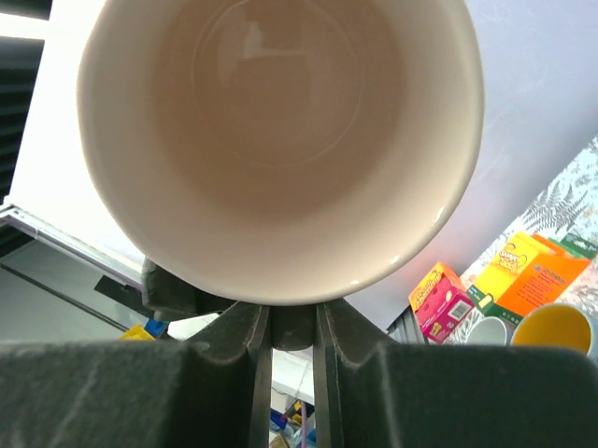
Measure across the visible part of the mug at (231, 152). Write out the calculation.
Actual span ≈ 9.5 cm
Edge pixels: (83, 152), (477, 152)
Span in the image = 477 − 83 = 394 px
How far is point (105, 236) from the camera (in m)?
0.868
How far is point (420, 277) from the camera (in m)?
0.804
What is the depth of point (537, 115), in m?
0.640
